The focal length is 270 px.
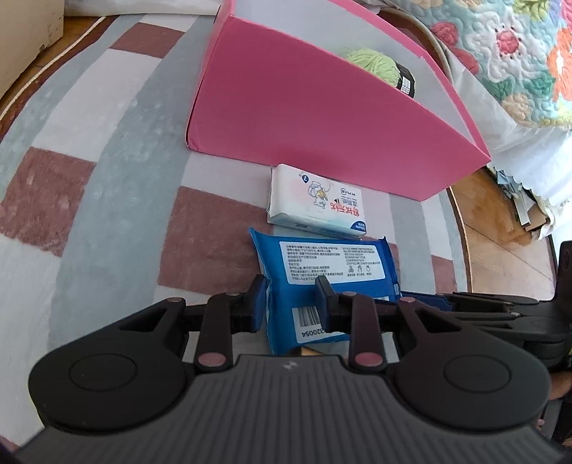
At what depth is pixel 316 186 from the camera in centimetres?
19.3

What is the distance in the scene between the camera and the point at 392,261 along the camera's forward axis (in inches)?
8.16

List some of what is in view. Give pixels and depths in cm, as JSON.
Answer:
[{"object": "rug", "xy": [107, 186], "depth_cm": 14.2}, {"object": "pink box", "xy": [323, 119], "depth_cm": 16.4}]

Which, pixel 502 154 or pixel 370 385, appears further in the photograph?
pixel 502 154

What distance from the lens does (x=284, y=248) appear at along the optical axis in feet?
0.536

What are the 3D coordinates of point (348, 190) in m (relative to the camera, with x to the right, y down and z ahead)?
(0.048, -0.023, 0.209)

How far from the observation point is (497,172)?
21.05 inches

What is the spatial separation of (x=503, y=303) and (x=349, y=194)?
156mm

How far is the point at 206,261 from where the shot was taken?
0.157m

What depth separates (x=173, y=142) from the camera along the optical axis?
17.7cm

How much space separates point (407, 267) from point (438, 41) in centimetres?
34.8

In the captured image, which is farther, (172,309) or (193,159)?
(193,159)

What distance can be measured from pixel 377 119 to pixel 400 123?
1.9cm

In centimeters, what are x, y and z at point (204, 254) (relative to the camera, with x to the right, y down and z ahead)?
(-5.1, 2.2, 15.8)

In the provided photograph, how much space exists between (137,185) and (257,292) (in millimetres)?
108

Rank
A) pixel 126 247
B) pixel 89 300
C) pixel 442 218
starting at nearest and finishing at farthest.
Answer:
pixel 89 300 → pixel 126 247 → pixel 442 218

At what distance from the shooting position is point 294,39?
10.8 cm

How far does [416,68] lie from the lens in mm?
307
